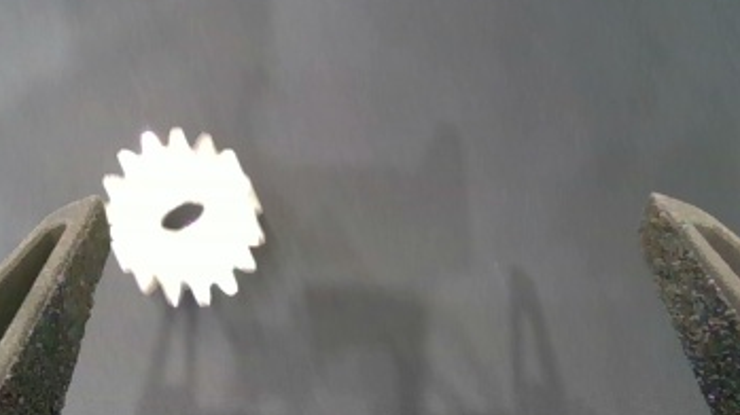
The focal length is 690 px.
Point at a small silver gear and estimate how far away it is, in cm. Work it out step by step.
Pixel: (185, 208)
Endpoints: (173, 130), (195, 298)
Size in pixels = √((195 − 173)² + (298 − 130)²) = 169 px
Real size ≈ 4.8 cm
Distance from the camera = focal length × real size / size in pixels = 690 × 4.8 / 169 = 19.6 cm
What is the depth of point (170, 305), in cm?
21.1
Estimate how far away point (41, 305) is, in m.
0.096
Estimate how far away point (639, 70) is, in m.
0.227
